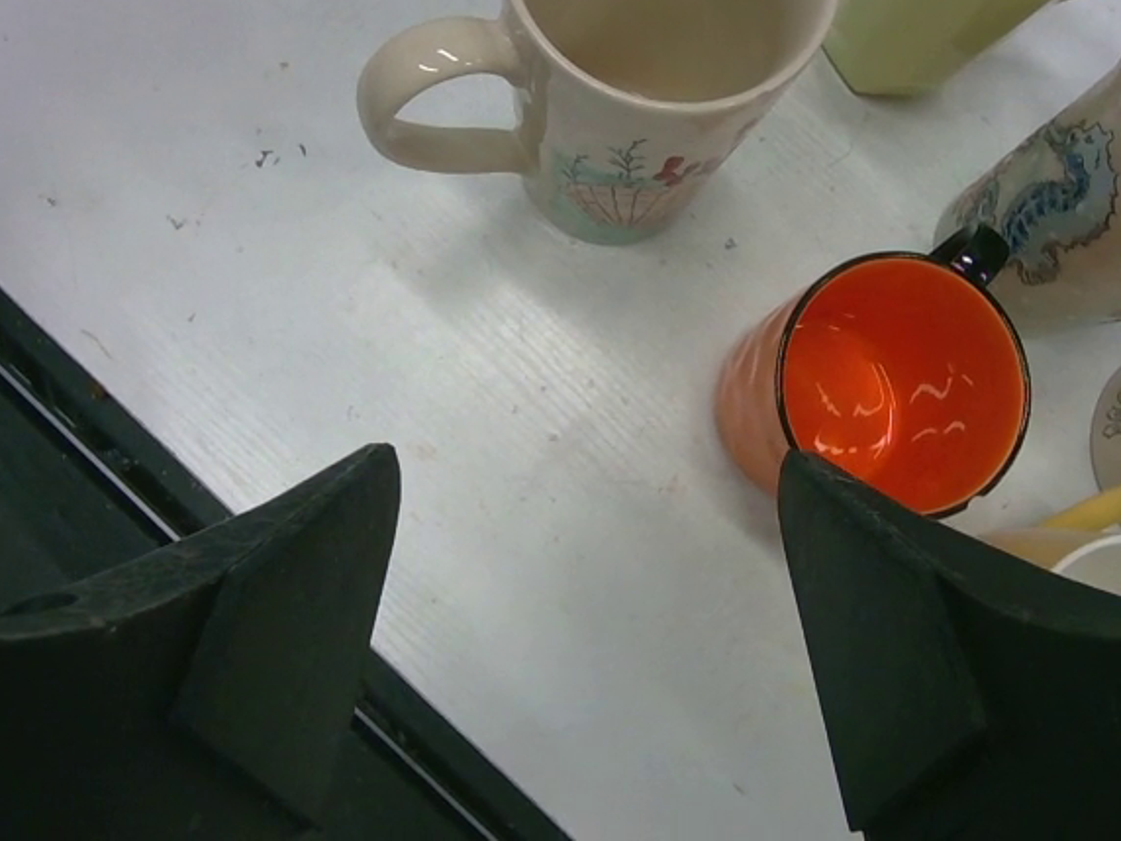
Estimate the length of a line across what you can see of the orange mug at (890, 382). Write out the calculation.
Actual size ≈ 11.0 cm
Edge pixels: (717, 411), (1026, 360)
Size in the image = √((1026 - 717)² + (411 - 360)²) = 313 px
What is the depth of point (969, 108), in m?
0.362
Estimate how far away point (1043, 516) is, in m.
0.336
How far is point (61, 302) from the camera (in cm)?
30.0
